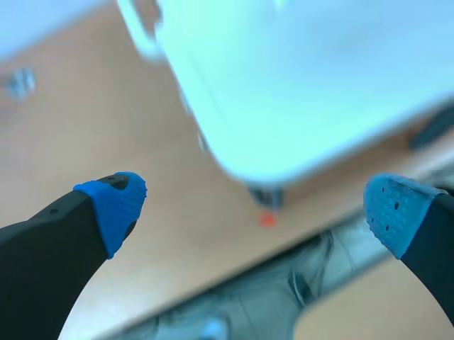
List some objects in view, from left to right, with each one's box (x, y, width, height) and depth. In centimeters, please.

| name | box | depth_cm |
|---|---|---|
| white plastic tray | [143, 0, 311, 188] | 25.8 |
| black plastic part | [248, 188, 36, 22] | 36.1 |
| small red object | [260, 213, 16, 15] | 45.4 |
| black plastic part | [409, 106, 45, 44] | 33.9 |

